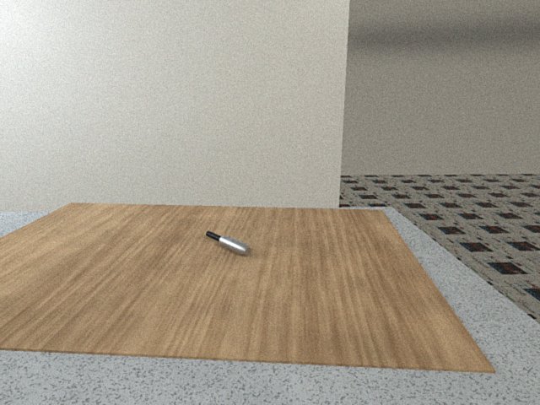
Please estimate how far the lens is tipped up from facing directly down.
74°
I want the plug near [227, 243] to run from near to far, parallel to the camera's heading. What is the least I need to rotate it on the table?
42°
